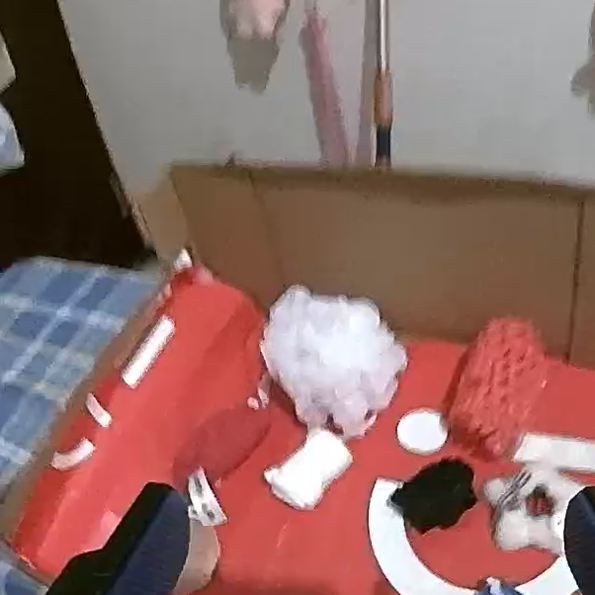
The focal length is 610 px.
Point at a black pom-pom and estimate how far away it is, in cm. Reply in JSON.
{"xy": [440, 490], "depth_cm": 32.3}
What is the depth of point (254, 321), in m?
0.473
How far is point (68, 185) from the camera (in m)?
1.525
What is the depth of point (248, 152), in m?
1.492
